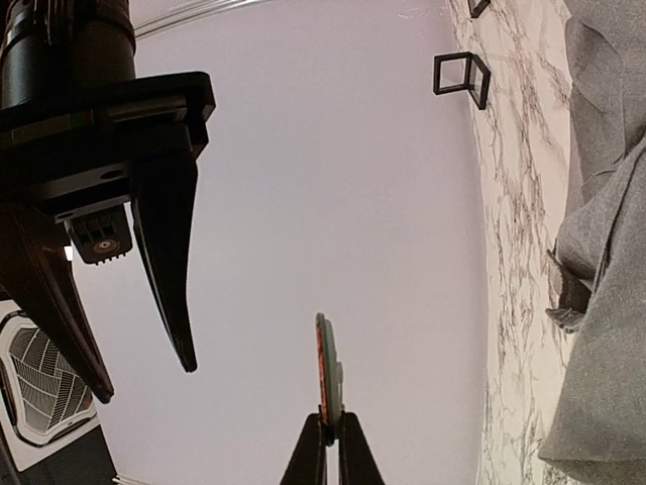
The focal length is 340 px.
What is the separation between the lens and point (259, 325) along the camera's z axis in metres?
0.64

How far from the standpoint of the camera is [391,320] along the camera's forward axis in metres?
0.60

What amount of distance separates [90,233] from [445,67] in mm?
585

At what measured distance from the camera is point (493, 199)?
1.624 feet

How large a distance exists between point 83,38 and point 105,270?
0.77 metres

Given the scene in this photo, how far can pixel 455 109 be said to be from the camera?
577mm

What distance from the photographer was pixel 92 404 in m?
1.75

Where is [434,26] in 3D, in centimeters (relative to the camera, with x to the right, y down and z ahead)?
(21.6, -45.7, 57.8)

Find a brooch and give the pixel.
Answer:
(326,369)

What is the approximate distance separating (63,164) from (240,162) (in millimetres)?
594

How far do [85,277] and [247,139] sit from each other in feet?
1.77

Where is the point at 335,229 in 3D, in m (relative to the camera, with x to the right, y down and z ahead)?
(0.010, -0.034, 0.615)

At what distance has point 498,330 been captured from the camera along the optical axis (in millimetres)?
493

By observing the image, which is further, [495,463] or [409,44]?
[409,44]

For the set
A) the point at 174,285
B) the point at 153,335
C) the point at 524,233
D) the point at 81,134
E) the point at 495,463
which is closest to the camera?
the point at 81,134

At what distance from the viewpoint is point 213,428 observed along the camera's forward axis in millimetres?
661

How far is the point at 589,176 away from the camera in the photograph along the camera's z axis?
0.19 m

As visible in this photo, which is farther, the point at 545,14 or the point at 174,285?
the point at 545,14
